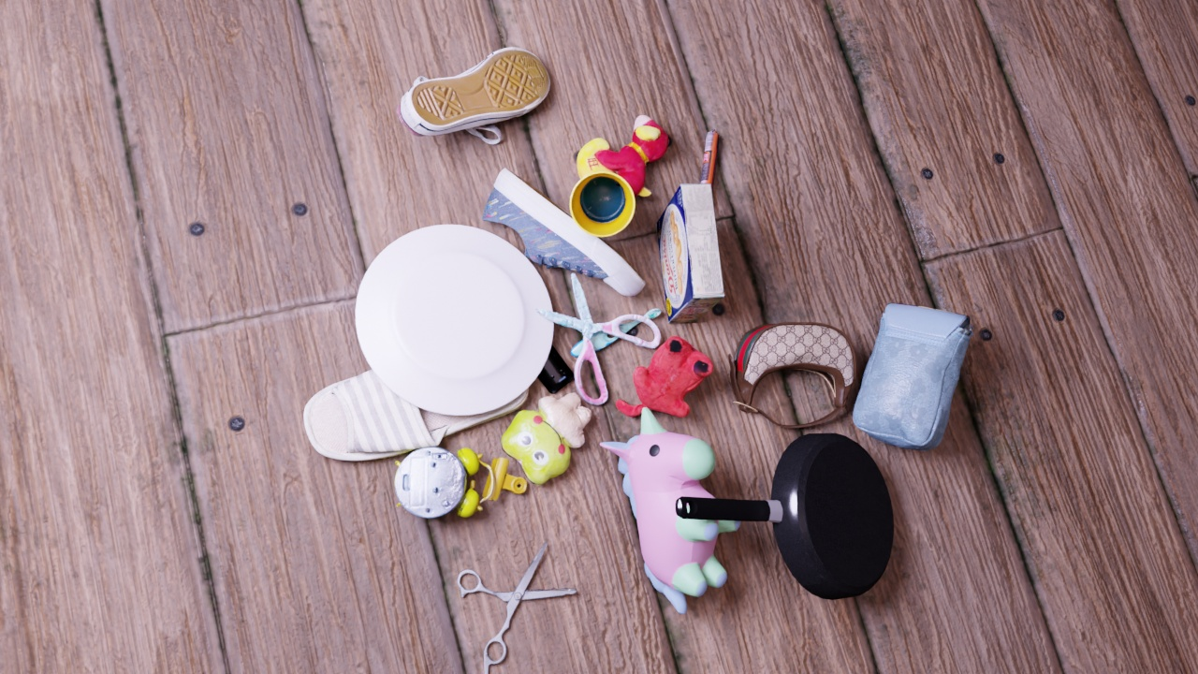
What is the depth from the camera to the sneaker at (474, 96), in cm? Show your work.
Edge pixels: (405, 124), (549, 74)
Real size parallel to the image plane ≈ 19.8 cm
Apparent size = √((549 − 405)² + (124 − 74)²) = 152 px
Focal length ≈ 860 px
Distance = focal length × real size ÷ apparent size = 860 × 19.8 ÷ 152 = 112.0 cm
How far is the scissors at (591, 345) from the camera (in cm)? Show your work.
Edge pixels: (660, 311), (579, 396)
Real size parallel to the image plane ≈ 15.0 cm
Apparent size = √((660 − 579)² + (396 − 311)²) = 117 px
Distance = focal length × real size ÷ apparent size = 860 × 15.0 ÷ 117 = 110.3 cm
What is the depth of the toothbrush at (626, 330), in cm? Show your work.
Edge pixels: (570, 351), (660, 314)
Real size parallel to the image plane ≈ 12.8 cm
Apparent size = √((660 − 570)² + (351 − 314)²) = 97 px
Distance = focal length × real size ÷ apparent size = 860 × 12.8 ÷ 97 = 113.5 cm
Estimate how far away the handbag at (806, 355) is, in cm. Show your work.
Edge pixels: (731, 379), (858, 379)
Real size parallel to the image plane ≈ 16.6 cm
Apparent size = 858 − 731 = 127 px
Distance = focal length × real size ÷ apparent size = 860 × 16.6 ÷ 127 = 112.4 cm
